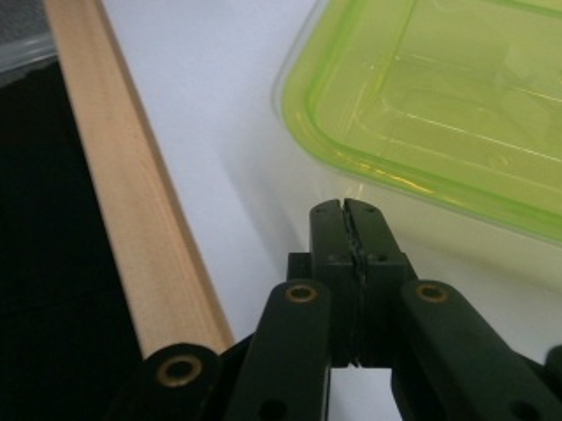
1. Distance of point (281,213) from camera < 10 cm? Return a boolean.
false
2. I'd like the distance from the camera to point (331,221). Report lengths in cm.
Looks like 9.5 cm.
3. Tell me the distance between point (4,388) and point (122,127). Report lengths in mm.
approx 149 mm
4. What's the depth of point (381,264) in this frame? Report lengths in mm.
The camera is 75 mm from point (381,264).
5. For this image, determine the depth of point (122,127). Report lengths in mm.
It's about 187 mm away.
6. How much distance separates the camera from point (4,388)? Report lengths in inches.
Roughly 8.2 in.
